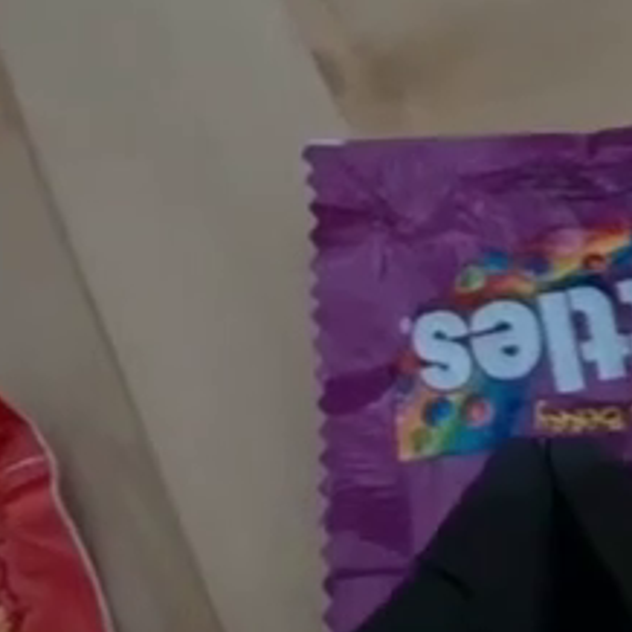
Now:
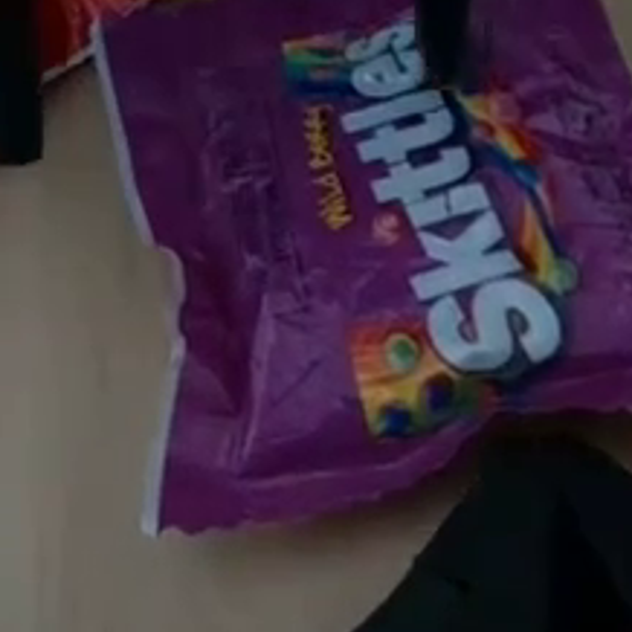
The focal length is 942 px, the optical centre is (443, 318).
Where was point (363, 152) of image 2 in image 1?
moved
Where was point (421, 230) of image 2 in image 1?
moved
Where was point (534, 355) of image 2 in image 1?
moved
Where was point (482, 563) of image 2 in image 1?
on the gripper
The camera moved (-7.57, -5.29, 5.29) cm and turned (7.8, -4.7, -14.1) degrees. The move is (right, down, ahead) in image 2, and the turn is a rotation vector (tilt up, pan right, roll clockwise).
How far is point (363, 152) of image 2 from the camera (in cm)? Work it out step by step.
Same point in image 1: it moved, so can't triangulate
Estimated depth ≈ 12.1 cm
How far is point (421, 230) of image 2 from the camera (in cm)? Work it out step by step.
Same point in image 1: it moved, so can't triangulate
Estimated depth ≈ 11.4 cm
